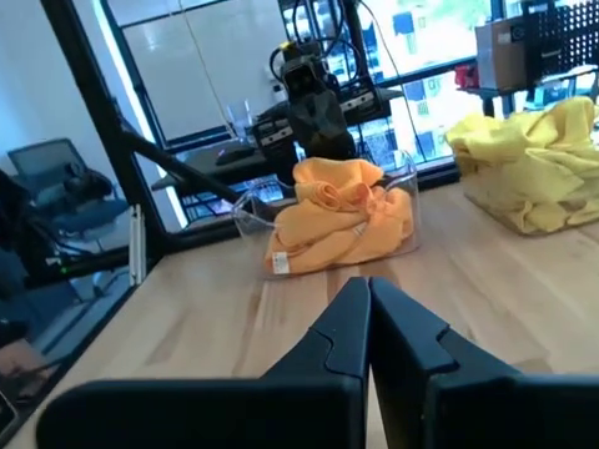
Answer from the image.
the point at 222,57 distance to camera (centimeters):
338
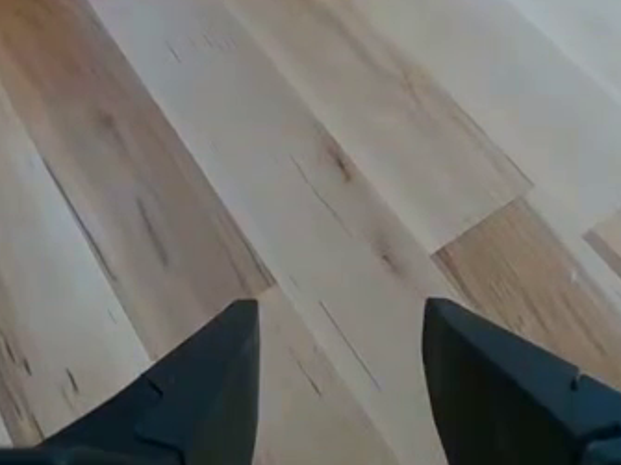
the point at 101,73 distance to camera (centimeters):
22
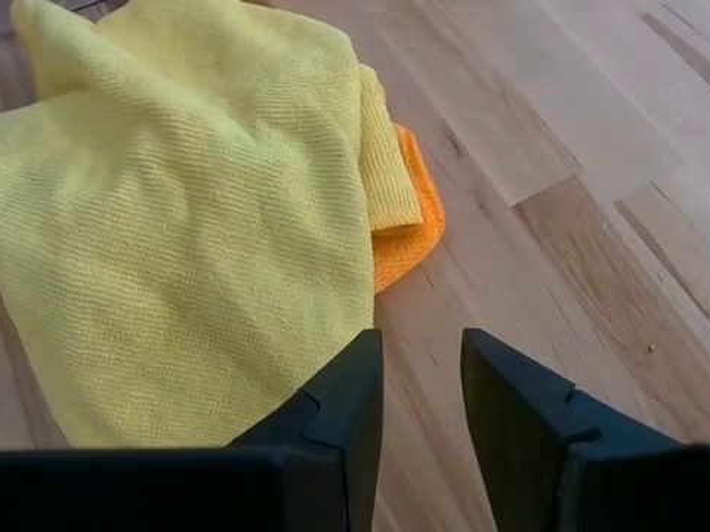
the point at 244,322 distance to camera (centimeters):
17
